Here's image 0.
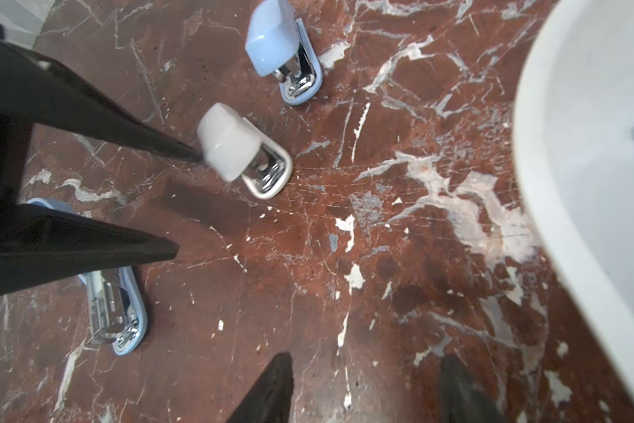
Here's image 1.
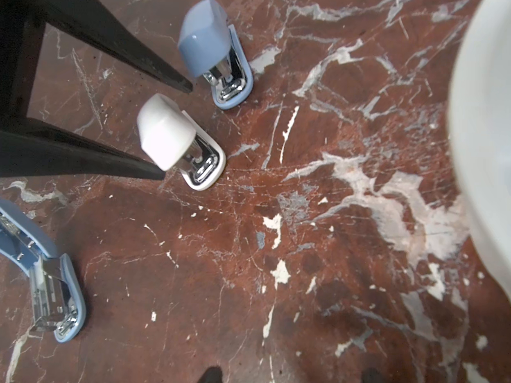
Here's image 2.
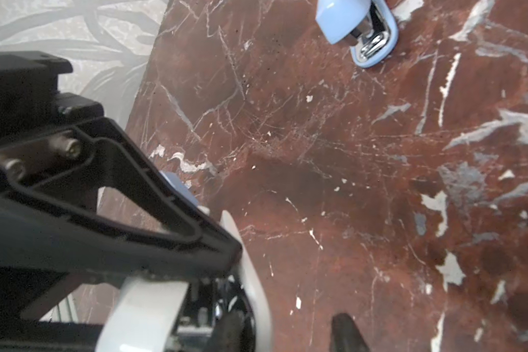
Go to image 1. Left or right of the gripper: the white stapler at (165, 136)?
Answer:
left
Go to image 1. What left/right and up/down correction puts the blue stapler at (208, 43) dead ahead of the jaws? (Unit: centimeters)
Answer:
3.9 centimetres to the left, 10.1 centimetres up
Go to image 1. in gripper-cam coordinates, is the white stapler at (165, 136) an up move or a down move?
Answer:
up
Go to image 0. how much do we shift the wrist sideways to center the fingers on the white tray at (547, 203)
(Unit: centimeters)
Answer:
3.6 centimetres to the right
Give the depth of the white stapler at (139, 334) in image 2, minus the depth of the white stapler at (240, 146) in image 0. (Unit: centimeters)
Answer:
-6.5 centimetres
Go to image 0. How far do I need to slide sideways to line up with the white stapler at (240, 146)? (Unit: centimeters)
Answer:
5.7 centimetres to the left
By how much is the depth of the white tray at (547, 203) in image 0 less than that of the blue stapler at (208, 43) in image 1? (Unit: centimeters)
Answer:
8.6 centimetres
